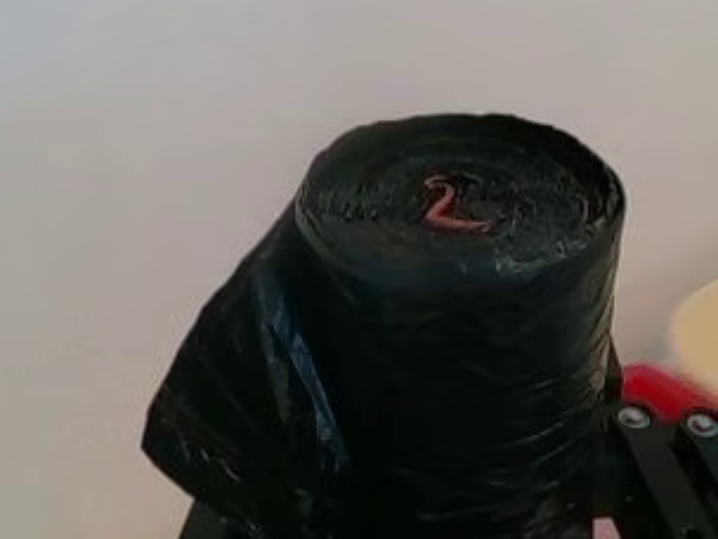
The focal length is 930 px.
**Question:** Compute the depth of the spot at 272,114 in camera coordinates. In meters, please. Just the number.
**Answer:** 0.369

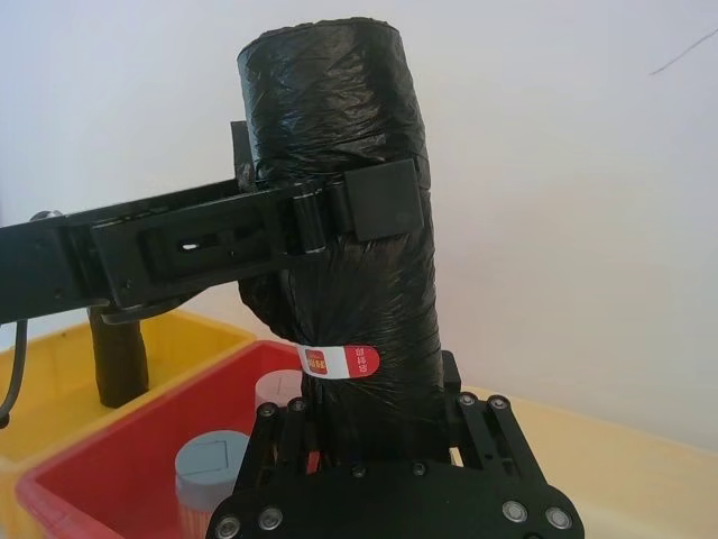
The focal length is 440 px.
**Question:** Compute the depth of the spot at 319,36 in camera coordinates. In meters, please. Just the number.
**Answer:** 0.102

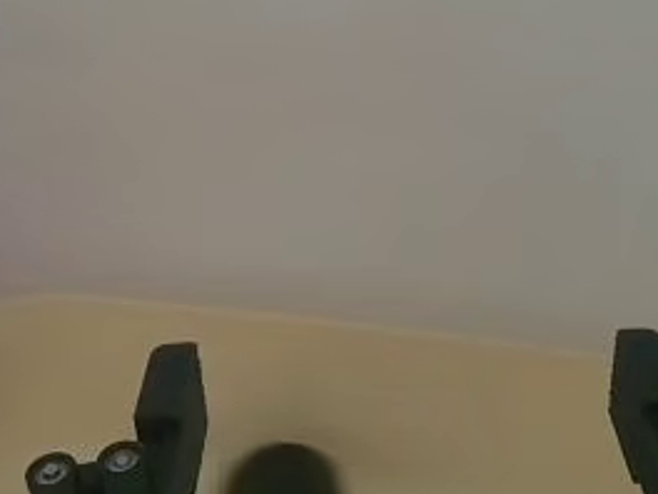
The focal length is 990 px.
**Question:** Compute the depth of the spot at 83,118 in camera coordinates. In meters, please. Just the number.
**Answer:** 0.432

